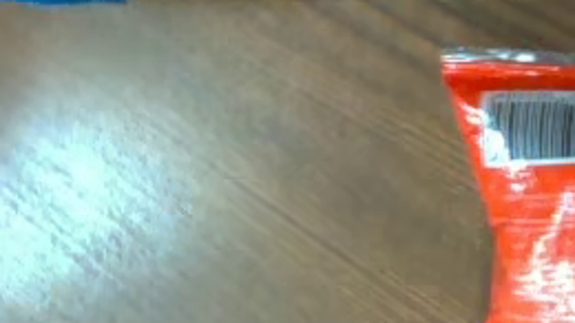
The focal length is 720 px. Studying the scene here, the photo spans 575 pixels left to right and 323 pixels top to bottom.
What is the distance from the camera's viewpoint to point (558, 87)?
175mm

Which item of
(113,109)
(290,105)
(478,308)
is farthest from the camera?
(113,109)

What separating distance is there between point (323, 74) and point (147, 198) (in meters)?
0.093

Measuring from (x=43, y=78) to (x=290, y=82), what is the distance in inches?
5.21

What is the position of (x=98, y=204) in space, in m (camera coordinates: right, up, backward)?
(-0.078, -0.018, -0.313)

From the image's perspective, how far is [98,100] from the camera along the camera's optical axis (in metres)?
0.316

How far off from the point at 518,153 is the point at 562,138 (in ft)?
0.038

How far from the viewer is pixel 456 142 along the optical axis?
0.228m

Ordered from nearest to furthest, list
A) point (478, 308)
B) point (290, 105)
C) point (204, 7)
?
point (478, 308), point (290, 105), point (204, 7)

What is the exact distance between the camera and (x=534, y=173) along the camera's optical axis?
174mm

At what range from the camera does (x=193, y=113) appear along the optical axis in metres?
0.287

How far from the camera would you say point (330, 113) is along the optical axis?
0.253 meters

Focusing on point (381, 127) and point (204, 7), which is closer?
point (381, 127)

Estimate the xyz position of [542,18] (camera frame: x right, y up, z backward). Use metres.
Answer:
(0.079, 0.044, -0.213)

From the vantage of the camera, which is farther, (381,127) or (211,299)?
(211,299)

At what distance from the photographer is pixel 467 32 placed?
227mm

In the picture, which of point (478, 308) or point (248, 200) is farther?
point (248, 200)

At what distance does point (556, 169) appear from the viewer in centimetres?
17.0

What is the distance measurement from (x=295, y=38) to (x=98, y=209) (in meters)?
0.116

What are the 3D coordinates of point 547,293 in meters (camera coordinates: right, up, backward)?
(0.066, -0.033, -0.179)

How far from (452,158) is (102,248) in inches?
6.20

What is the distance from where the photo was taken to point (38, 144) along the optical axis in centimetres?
33.4

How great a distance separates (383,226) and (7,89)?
0.661ft
